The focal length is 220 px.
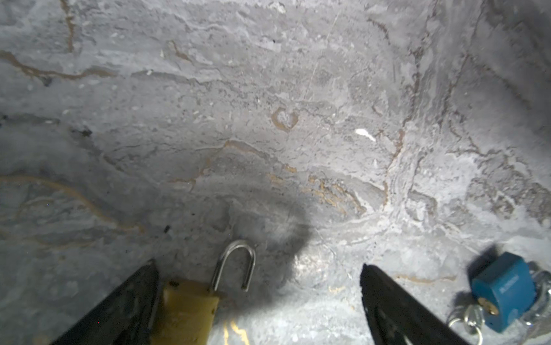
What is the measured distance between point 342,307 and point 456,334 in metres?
0.073

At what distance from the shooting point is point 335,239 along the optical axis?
12.8 cm

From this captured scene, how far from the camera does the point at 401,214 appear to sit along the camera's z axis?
0.143m

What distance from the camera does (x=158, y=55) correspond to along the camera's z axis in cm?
9.1

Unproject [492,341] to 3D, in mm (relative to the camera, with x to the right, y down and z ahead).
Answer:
(154, 112, 177)

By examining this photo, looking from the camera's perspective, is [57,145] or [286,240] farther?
[286,240]

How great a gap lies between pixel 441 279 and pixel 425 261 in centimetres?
1.8

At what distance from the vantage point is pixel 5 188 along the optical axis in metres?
0.077

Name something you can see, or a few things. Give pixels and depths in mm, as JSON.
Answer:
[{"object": "brass padlock", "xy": [186, 314], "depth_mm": 93}, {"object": "key", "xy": [472, 318], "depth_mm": 160}]

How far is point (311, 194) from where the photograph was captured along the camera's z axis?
12.1 cm

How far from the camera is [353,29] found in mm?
123

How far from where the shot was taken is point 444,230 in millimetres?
156

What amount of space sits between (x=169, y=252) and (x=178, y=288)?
15 millimetres

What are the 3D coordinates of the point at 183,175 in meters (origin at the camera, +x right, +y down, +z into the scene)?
(-0.043, 0.001, 0.098)

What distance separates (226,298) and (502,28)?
0.825 ft

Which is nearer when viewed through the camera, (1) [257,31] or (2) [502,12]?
(1) [257,31]

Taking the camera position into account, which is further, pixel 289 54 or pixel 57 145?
pixel 289 54

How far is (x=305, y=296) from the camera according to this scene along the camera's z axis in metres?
0.124
